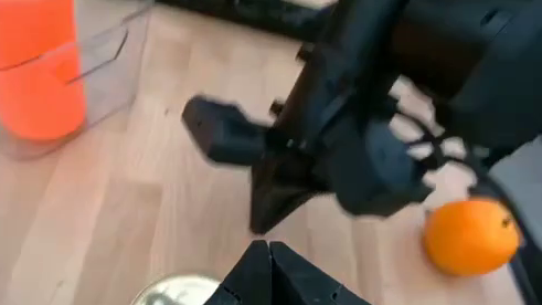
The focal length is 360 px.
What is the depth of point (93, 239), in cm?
26.3
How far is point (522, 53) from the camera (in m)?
0.13
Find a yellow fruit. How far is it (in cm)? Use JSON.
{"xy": [471, 233], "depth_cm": 30.0}
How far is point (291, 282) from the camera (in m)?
0.08
